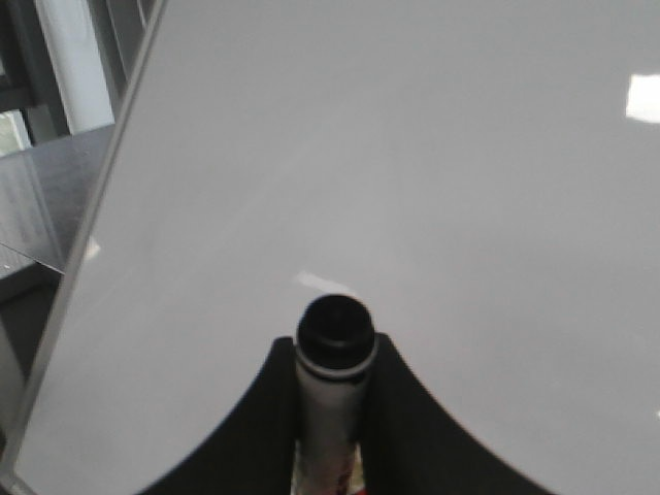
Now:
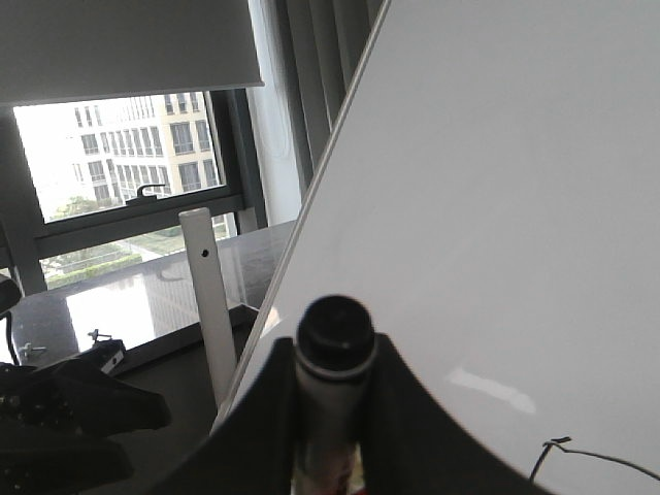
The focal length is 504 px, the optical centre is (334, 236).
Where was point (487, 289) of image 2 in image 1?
hidden
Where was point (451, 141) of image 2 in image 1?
[291, 123]
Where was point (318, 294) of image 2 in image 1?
[125, 301]
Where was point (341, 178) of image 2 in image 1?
[149, 145]
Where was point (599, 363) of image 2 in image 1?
hidden
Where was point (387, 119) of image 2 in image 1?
[207, 70]
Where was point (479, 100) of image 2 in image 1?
[325, 73]
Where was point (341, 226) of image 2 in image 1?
[152, 213]
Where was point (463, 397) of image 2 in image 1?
hidden
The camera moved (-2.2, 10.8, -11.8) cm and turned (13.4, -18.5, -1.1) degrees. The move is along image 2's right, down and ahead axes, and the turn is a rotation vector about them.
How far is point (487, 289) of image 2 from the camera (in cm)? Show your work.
In image 1: hidden, so can't triangulate
Depth by eye ≈ 45.3 cm
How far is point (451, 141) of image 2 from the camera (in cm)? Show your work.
In image 1: (291, 123)
Lens distortion: small
With the camera's turn undone = (291, 123) rotated by (-13.4, 18.5, 1.1) degrees = (457, 243)
Parallax in y = 243 - 141 = 102 px
Pixels from centre = 243 - 236 = 7 px
Depth = (focal length · move down - pixels from centre · move ahead) / parallax = (504 · 10.8 - 7 · (-11.8)) / 102 = (5443.2 - (-82.6)) / 102 = 5525.8 / 102 = 54.2 cm
